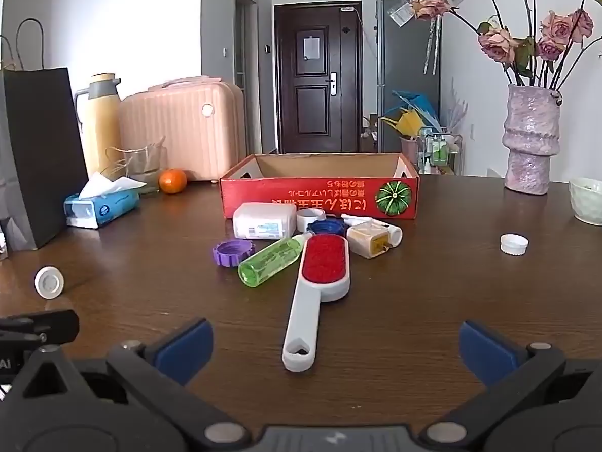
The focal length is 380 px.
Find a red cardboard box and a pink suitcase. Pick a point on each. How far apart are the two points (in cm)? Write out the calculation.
Red cardboard box: pixel (362, 185), depth ≈ 59.6 cm
Pink suitcase: pixel (199, 119), depth ≈ 79.4 cm
Difference across the image ≈ 40.0 cm
Depth difference = 79.4 - 59.6 = 19.8 cm
Straight-line distance = √(difference across the image² + depth difference²) = √(40.0² + 19.8²) = 44.6 cm
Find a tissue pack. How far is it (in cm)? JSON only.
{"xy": [95, 211], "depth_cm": 58.8}
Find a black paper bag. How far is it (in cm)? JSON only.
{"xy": [27, 151], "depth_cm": 48.5}
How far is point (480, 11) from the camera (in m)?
1.69
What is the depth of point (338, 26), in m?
4.48
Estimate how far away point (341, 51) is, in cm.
461.1
